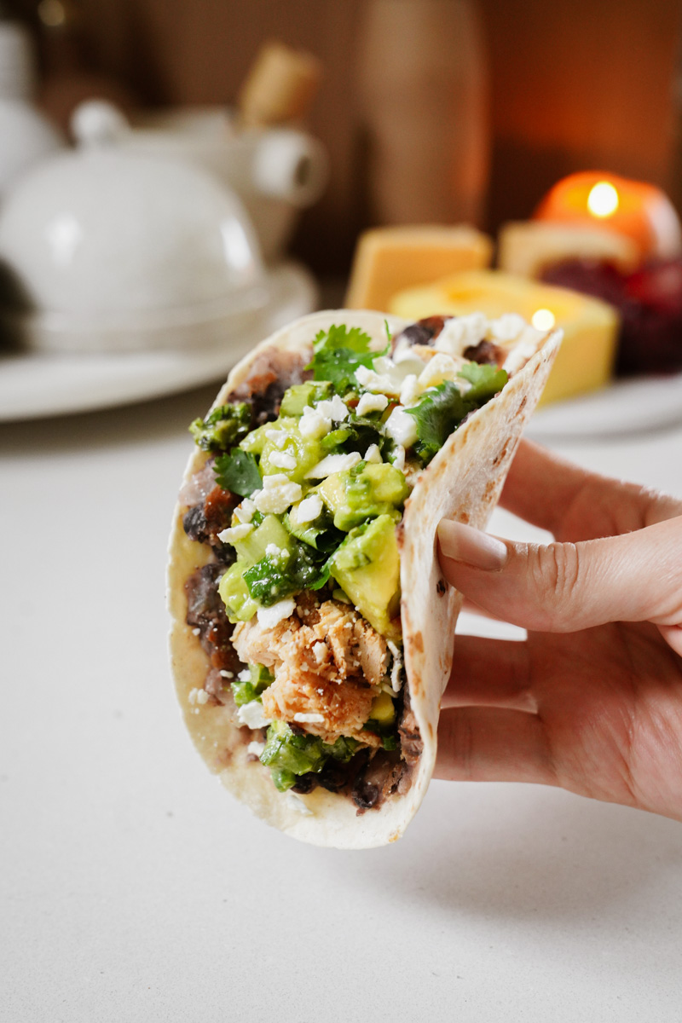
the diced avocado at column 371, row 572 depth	32cm
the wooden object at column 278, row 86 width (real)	4cm
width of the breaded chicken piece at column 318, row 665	4cm
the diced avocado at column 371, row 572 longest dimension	3cm
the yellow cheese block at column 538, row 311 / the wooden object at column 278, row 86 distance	21cm
